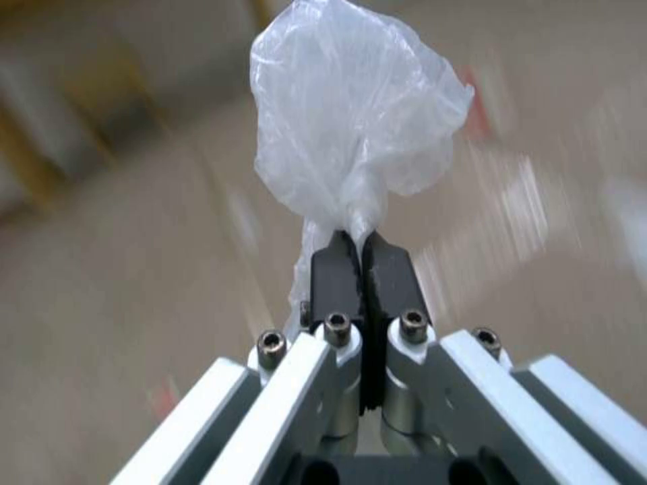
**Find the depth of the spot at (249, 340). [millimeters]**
745 millimeters

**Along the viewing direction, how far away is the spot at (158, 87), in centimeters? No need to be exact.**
194 centimeters

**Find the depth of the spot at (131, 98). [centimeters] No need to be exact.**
184 centimeters

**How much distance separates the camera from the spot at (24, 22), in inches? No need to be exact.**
59 inches

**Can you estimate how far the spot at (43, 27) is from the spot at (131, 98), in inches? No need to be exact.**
16 inches

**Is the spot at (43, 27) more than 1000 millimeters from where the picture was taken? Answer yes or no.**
yes

